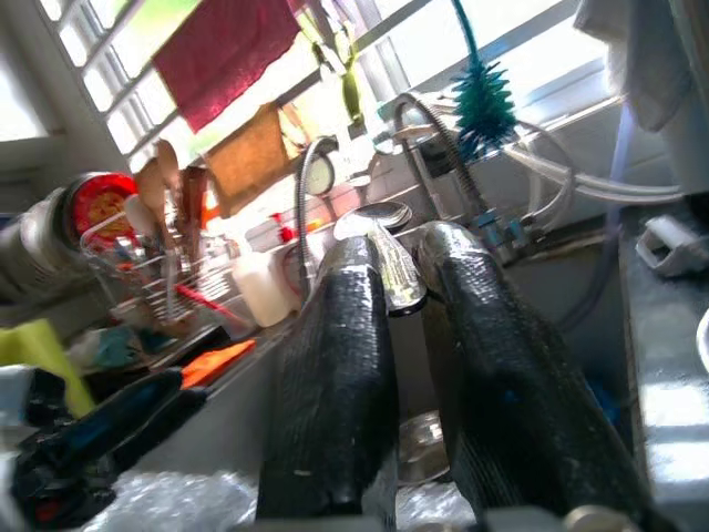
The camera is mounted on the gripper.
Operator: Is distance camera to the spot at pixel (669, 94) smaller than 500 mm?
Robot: Yes.
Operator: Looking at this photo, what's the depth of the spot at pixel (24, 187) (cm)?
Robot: 94.9 cm.
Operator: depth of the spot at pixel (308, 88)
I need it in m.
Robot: 0.731 m.
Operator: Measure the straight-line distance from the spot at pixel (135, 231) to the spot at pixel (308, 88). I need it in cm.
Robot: 38.1 cm.
